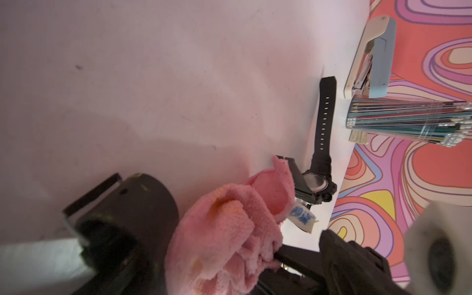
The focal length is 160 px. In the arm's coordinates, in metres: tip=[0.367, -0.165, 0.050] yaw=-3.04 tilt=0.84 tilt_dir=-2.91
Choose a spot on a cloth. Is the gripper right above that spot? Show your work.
Cloth: at (227, 238)
Spot straight below the gripper: (200, 208)
Gap right in the image ≈ -0.008 m, after correcting for the viewing angle (in raw pixels, the point is right of the landing spot)
Gap up in the image ≈ 0.009 m, after correcting for the viewing angle (in raw pixels, the point is below the landing spot)
Image right, in the arm's axes = (cos(yaw), sin(yaw)) = (cos(-3.04), sin(-3.04)) = (-0.995, -0.101)
Image up, in the arm's axes = (-sin(yaw), cos(yaw)) = (0.101, -0.995)
Move = gap right × image right + gap up × image up = -0.008 × (-0.995, -0.101) + 0.009 × (0.101, -0.995) = (0.009, -0.008) m
New position = tip + move = (0.367, -0.165) + (0.009, -0.008) = (0.376, -0.173) m
Length of the move = √(0.009² + (-0.008)²) = 0.012 m
Lined up (within 0.02 m)? 0.012 < 0.02, so yes
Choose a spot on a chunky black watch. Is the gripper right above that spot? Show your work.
Chunky black watch: at (315, 187)
Spot straight below the gripper: (200, 208)
Gap right in the image ≈ 0.153 m
Gap up in the image ≈ -0.047 m, after correcting for the viewing angle (in raw pixels, the point is above the landing spot)
Image right, in the arm's axes = (cos(yaw), sin(yaw)) = (cos(-3.04), sin(-3.04)) = (-0.995, -0.101)
Image up, in the arm's axes = (-sin(yaw), cos(yaw)) = (0.101, -0.995)
Move = gap right × image right + gap up × image up = 0.153 × (-0.995, -0.101) + (-0.047) × (0.101, -0.995) = (-0.157, 0.031) m
New position = tip + move = (0.367, -0.165) + (-0.157, 0.031) = (0.210, -0.134) m
Length of the move = √((-0.157)² + 0.031²) = 0.160 m
Lined up (within 0.02 m)? 0.160 ≥ 0.02, so no
